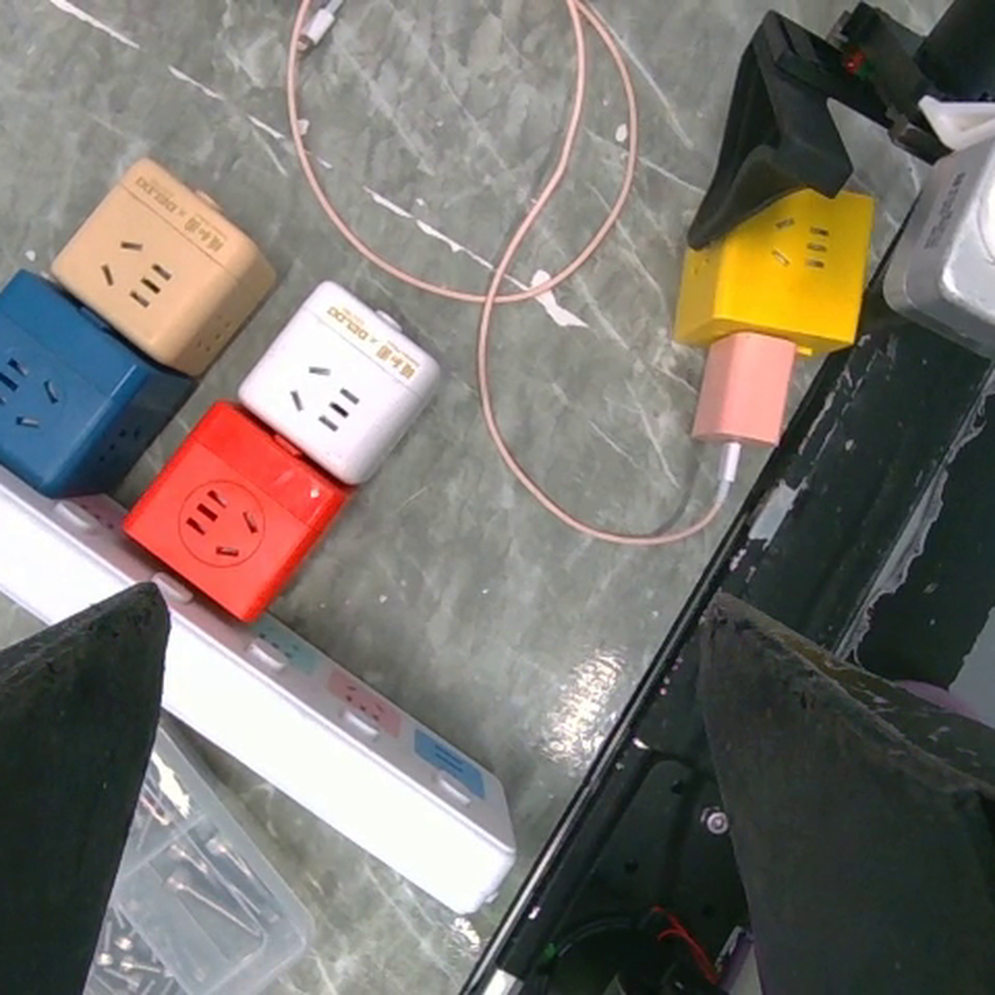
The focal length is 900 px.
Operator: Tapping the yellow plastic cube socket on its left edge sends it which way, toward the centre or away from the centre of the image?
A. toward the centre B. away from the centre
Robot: B.
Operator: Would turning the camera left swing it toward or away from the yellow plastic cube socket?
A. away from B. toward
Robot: A.
